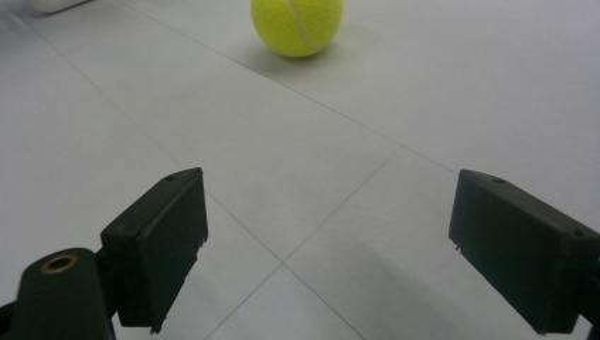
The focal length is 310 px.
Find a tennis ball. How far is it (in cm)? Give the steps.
Location: (296, 24)
Endpoints: (256, 28), (337, 28)
Size in pixels = 337 - 256 = 81 px
Real size: about 5.6 cm
Depth = focal length * real size / size in pixels = 310 * 5.6 / 81 = 21.4 cm
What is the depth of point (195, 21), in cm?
30.7
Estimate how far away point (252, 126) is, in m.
0.195
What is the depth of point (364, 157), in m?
0.170
